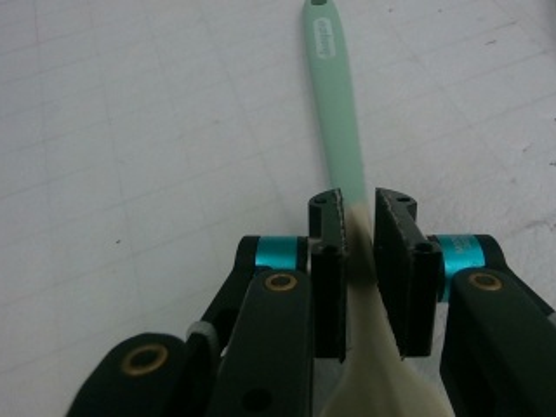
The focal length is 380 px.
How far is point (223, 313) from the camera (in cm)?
6.9
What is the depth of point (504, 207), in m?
0.116
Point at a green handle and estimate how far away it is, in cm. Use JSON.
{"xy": [339, 112], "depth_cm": 13.4}
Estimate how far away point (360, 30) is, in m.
0.158
